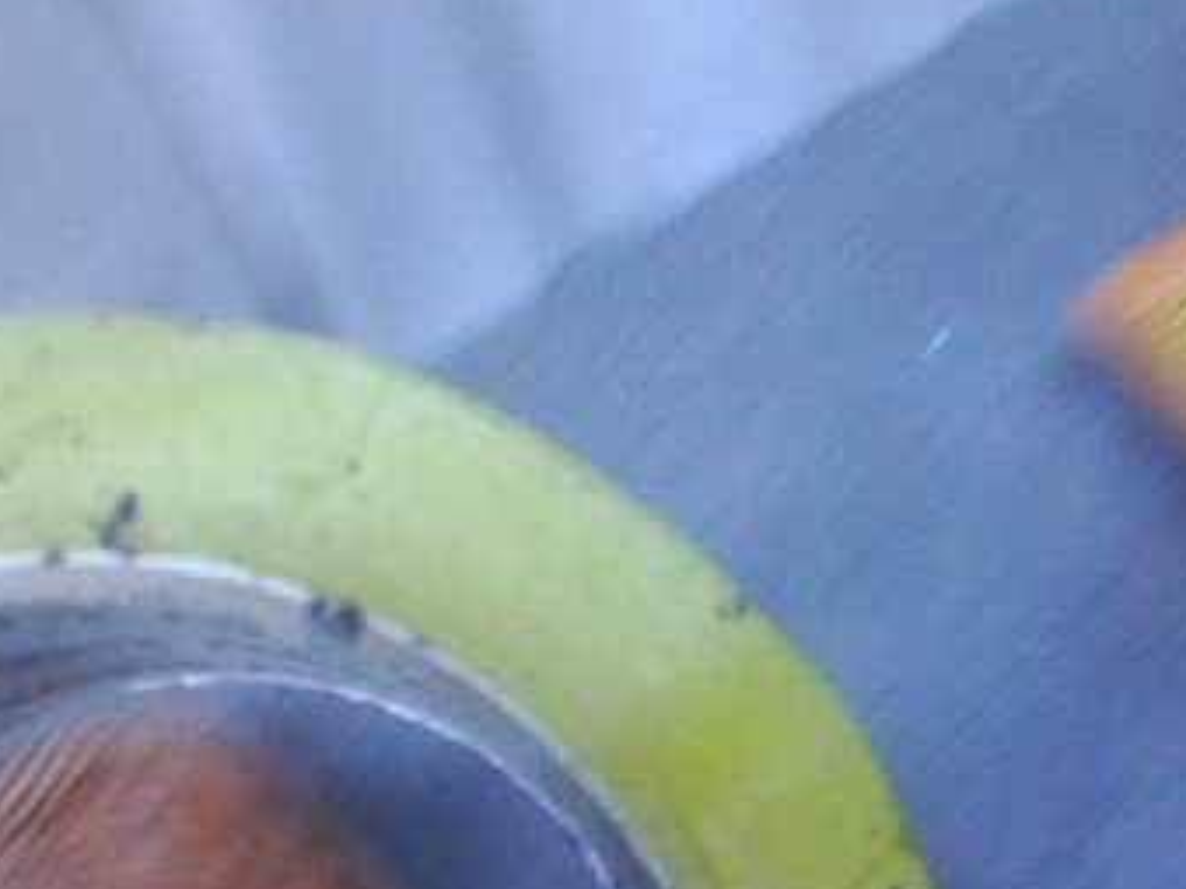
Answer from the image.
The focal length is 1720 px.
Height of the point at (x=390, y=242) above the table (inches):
2
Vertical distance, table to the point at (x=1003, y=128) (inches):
0
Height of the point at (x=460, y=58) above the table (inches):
3
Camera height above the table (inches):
14
